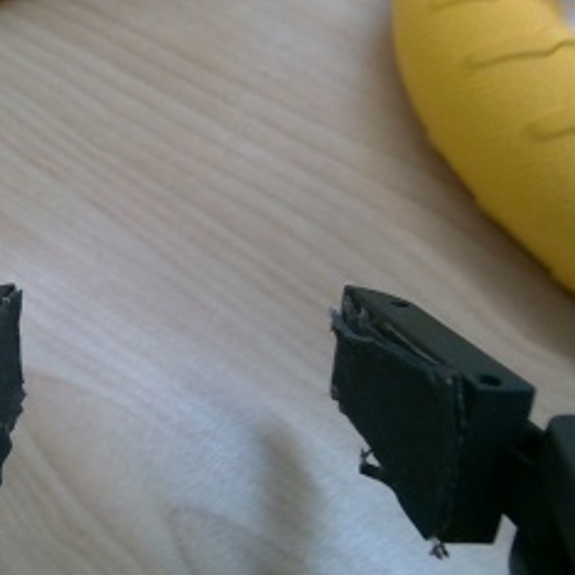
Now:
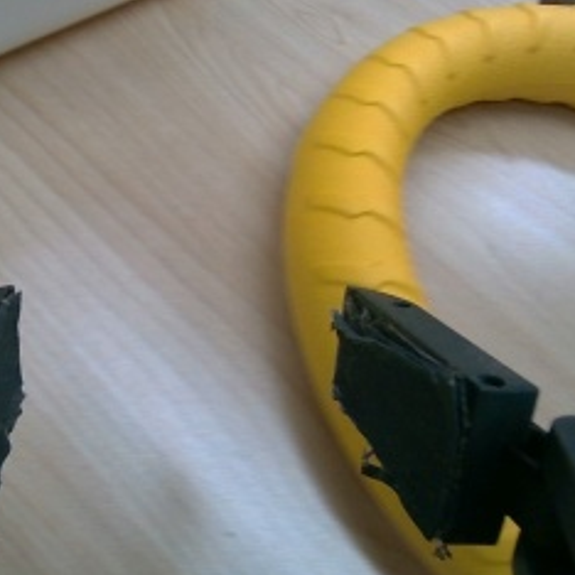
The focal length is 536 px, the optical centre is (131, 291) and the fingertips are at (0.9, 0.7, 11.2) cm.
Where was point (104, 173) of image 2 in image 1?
[181, 53]
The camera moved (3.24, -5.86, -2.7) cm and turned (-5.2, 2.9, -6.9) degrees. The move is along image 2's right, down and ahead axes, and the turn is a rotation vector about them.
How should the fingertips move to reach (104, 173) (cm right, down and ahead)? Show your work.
Same point in image 1: (181, 53)
Lens distortion: small
With the camera's turn undone = (181, 53) rotated by (5.2, -2.9, 6.9) degrees = (188, 0)
Disparity in y = 0 - 173 = -173 px
Pixels from centre = 0 - 291 = -291 px
Depth = (focal length × move down - pixels from centre × move ahead) / disparity = (536 × (-5.86) - (-291) × (-2.7)) / (-173) = (-3140.96 - 785.7) / (-173) = -3926.66 / (-173) = 22.7 cm
Right of the camera = (x - centre x) × depth / focal length = (104 - 131) × 22.7 / 536 = -1.1 cm
Down from the camera = (y - centre y) × depth / focal length = (173 - 291) × 22.7 / 536 = -5.0 cm
Offset = (right, down, depth) - fingertips = (-1.1, -5.0, 22.7) - (0.9, 0.7, 11.2) = (-2.0, -5.7, 11.5) cm
Is that point where the fingertips would close? no
